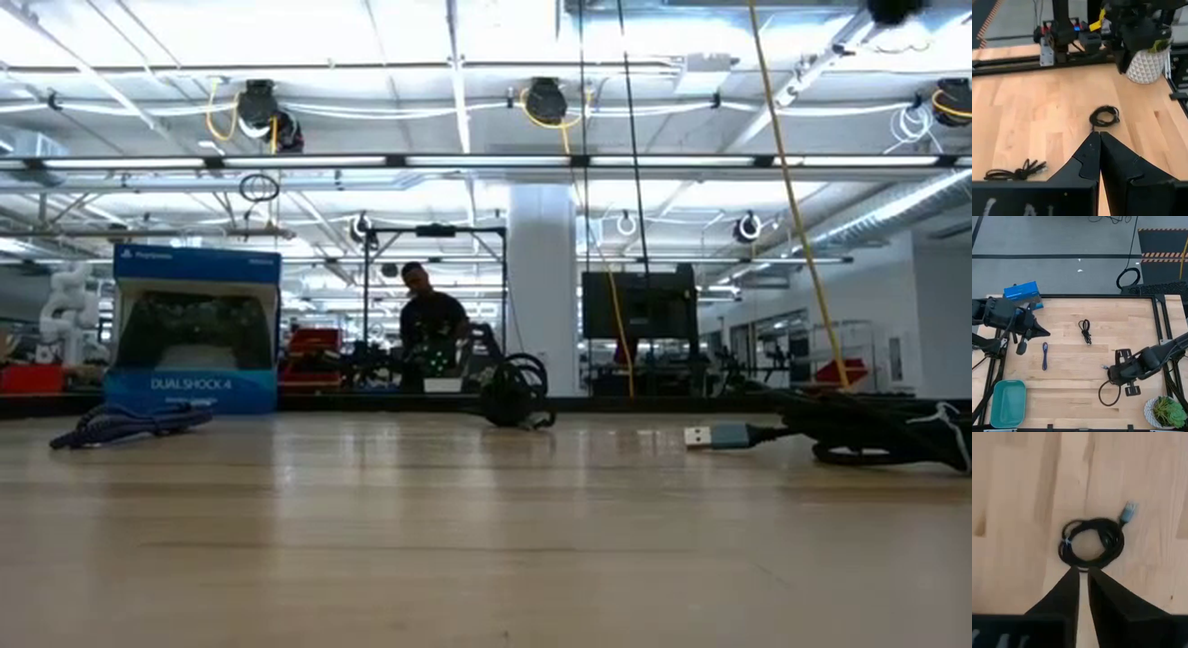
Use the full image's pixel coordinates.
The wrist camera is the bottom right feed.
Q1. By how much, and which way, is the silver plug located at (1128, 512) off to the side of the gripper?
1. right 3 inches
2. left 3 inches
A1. 1

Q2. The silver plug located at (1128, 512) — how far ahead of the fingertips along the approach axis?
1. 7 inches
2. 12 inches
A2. 1

